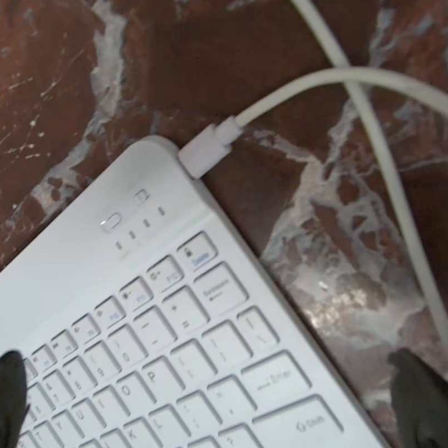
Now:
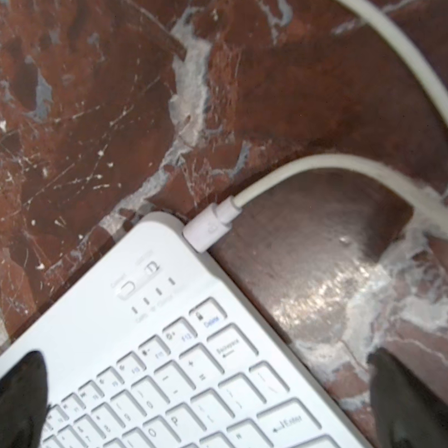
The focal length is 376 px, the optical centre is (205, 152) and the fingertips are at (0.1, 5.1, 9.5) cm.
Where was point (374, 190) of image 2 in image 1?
[266, 158]
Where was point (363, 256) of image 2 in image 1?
[259, 223]
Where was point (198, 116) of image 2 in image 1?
[115, 87]
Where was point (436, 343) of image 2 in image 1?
[326, 312]
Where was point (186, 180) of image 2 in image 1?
[106, 149]
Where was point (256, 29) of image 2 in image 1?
[163, 6]
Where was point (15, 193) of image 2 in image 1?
out of view
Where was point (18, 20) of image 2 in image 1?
out of view
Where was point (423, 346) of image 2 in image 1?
[314, 316]
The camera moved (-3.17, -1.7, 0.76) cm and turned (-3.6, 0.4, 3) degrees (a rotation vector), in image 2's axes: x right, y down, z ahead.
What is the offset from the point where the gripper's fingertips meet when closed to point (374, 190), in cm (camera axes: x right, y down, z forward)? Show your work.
In image 1: (266, 158)
Lens distortion: small
Corrected for the turn = (266, 158) rotated by (3.6, -0.4, -3) degrees = (263, 131)
Disparity in x = 263 - 374 = -111 px
Pixels from centre = 263 - 205 = 58 px
Depth = (focal length · move right - pixels from centre · move ahead) / disparity = (376 · (-3.17) - 58 · 0.76) / (-111) = (-1191.92 - 44.08) / (-111) = -1236 / (-111) = 11.1 cm
Right of the camera = (x - centre x) · depth / focal length = (374 - 205) · 11.1 / 376 = 5.0 cm
Down from the camera = (y - centre y) · depth / focal length = (190 - 152) · 11.1 / 376 = 1.1 cm
From the fingertips = (right, down, depth) - fingertips = (5.0, 1.1, 11.1) - (0.1, 5.1, 9.5) = (4.9, -4.0, 1.6) cm
Between the fingers? no
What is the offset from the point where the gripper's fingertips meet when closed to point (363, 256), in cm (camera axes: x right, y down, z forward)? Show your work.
In image 1: (259, 223)
Lens distortion: small
Corrected for the turn = (259, 223) rotated by (3.6, -0.4, -3) degrees = (259, 196)
Disparity in x = 259 - 363 = -104 px
Pixels from centre = 259 - 205 = 54 px
Depth = (focal length · move right - pixels from centre · move ahead) / disparity = (376 · (-3.17) - 54 · 0.76) / (-104) = (-1191.92 - 41.04) / (-104) = -1232.96 / (-104) = 11.9 cm
Right of the camera ≈ 4.9 cm
Down from the camera ≈ 3.0 cm
From the fingertips = (right, down, depth) - fingertips = (4.9, 3.0, 11.9) - (0.1, 5.1, 9.5) = (4.8, -2.1, 2.4) cm
Between the fingers? no
